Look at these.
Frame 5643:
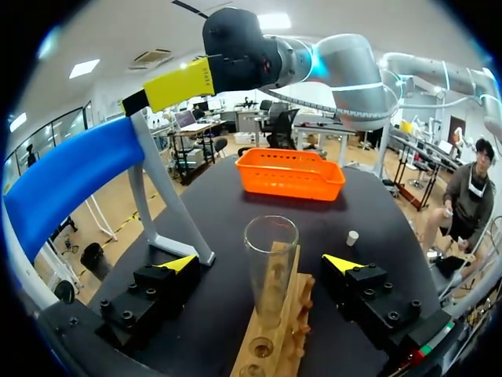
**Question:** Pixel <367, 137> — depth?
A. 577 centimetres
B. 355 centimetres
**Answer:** B

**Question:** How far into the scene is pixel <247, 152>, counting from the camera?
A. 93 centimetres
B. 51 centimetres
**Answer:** B

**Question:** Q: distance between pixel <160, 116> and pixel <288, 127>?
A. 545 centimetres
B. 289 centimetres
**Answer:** B

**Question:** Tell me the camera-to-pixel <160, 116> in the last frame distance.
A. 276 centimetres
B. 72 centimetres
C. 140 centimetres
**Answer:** A

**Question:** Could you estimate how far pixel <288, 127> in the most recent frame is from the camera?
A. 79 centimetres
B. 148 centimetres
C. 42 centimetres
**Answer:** B

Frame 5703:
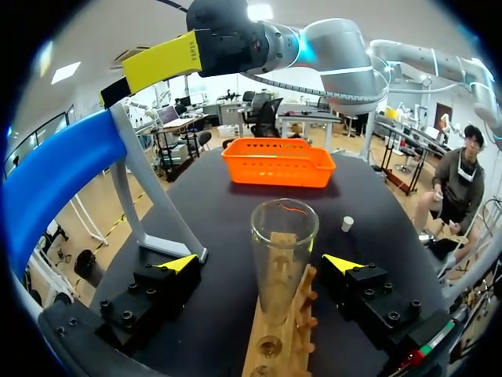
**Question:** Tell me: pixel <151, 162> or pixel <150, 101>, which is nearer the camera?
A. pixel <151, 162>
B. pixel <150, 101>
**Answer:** A

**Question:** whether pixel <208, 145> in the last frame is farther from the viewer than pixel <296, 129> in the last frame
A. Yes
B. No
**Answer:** B

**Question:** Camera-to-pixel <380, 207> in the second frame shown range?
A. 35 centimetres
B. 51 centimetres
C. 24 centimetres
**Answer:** A

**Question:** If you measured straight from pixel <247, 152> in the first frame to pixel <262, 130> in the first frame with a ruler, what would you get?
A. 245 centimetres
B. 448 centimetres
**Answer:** A

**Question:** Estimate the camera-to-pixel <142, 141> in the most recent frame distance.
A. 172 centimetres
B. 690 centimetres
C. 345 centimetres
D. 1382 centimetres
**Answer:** C

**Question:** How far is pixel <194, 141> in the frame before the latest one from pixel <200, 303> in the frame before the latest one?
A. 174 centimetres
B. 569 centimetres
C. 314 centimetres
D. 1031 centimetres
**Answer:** C

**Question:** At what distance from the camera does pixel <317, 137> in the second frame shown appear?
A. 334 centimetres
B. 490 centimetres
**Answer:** A

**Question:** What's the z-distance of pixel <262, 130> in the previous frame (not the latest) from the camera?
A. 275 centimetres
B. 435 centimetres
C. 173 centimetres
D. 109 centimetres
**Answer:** A

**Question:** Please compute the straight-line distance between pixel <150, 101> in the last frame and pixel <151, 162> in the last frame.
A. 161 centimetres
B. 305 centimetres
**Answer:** B

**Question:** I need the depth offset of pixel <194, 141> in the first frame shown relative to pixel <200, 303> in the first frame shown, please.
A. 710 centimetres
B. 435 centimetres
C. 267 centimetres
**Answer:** C

